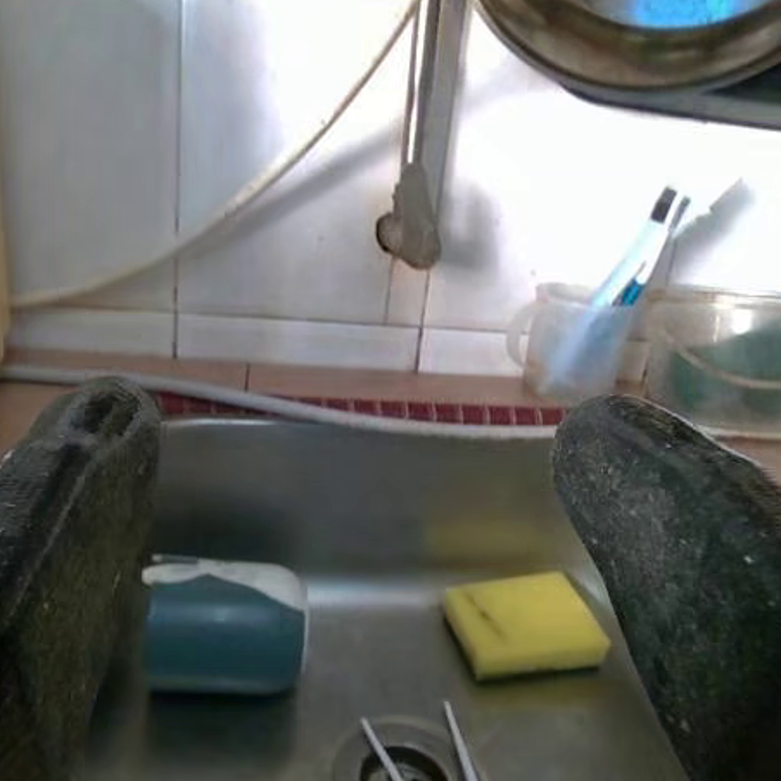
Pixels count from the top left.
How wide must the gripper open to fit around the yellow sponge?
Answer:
6.7 centimetres
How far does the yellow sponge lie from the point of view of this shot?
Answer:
47.1 centimetres
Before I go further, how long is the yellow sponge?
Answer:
9.9 centimetres
